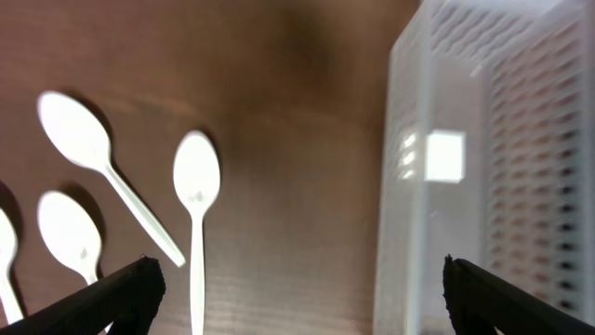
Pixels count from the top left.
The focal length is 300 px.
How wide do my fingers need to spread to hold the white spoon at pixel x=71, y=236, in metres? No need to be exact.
0.04
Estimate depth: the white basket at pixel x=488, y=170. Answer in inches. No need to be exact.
12
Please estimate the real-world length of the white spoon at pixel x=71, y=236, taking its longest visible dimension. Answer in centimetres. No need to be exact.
7
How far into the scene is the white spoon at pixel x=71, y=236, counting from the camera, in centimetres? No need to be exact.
24
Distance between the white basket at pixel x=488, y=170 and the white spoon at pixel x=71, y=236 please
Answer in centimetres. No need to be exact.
38
